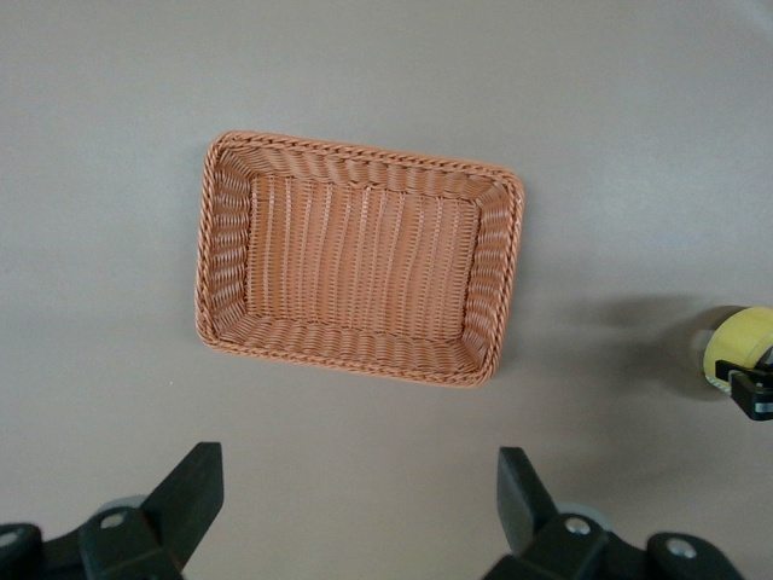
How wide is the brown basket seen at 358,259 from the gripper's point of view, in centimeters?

Close to 24.3 cm.

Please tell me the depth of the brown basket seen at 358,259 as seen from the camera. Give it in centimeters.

56.7 cm from the camera.

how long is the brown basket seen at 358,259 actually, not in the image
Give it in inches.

Around 13.6 in, longest side.

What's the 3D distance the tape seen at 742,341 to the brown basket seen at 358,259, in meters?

I'd say 0.436 m.

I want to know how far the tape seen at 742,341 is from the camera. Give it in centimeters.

Looks like 50.3 cm.

